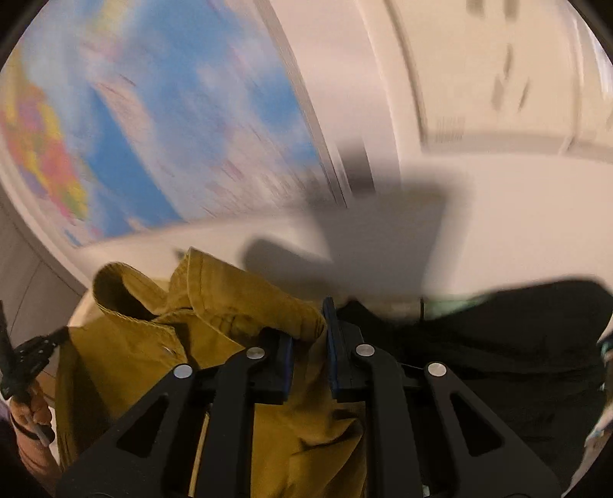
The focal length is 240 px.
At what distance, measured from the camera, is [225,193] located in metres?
0.160

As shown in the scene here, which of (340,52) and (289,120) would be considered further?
(289,120)

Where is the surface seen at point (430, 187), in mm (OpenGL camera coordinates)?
(67, 32, -111)

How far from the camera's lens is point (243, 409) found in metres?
0.050

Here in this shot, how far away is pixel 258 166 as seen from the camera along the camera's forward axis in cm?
13.5

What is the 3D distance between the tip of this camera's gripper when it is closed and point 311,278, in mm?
79

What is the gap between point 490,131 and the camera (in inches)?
2.93

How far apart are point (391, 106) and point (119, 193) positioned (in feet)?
0.877

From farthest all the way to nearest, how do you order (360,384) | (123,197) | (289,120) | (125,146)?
(123,197) → (125,146) → (289,120) → (360,384)

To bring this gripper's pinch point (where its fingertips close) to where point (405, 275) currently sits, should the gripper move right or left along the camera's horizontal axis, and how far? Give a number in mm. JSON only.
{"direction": "right", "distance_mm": 76}

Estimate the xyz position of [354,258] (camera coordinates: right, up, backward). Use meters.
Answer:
(0.037, -0.009, -0.171)

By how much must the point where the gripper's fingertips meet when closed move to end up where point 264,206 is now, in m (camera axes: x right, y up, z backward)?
(-0.029, 0.064, -0.030)

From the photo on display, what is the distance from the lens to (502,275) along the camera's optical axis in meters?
0.131

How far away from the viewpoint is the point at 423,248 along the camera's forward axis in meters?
0.143

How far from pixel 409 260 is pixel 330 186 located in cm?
7.8

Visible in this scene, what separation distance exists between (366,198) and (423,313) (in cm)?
11.9

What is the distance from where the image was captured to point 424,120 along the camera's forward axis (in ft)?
0.284

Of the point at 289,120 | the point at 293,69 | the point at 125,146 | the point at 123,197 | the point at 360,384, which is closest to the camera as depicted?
the point at 360,384

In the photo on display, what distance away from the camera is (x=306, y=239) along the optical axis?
0.171 metres

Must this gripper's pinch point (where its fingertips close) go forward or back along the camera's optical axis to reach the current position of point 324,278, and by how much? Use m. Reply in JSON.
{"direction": "forward", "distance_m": 0.072}

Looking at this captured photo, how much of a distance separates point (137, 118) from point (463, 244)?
24.4 centimetres

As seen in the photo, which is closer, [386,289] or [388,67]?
[388,67]

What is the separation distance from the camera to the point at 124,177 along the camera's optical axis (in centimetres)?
17.4

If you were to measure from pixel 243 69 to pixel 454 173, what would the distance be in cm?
11.9

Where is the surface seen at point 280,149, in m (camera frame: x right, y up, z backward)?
(-0.013, 0.054, -0.122)

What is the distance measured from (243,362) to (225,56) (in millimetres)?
137

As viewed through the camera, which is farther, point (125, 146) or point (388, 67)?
point (125, 146)
